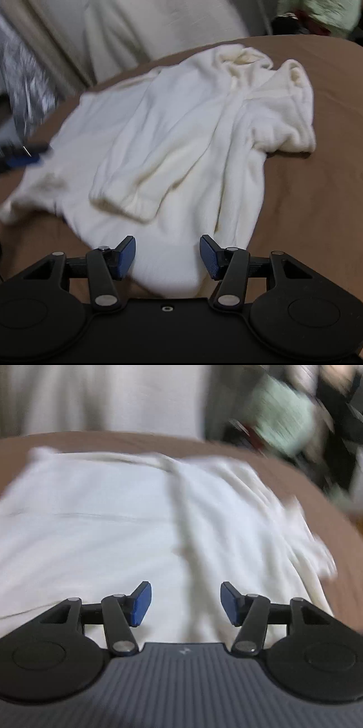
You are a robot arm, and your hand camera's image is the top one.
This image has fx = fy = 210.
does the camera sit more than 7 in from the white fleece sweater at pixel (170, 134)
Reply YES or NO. YES
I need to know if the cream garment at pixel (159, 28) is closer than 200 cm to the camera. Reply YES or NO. YES
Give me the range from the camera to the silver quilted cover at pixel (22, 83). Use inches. 39.2
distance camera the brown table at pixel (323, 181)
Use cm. 18.7
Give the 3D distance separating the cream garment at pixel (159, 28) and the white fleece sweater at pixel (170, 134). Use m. 0.903
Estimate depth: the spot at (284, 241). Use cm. 16.5
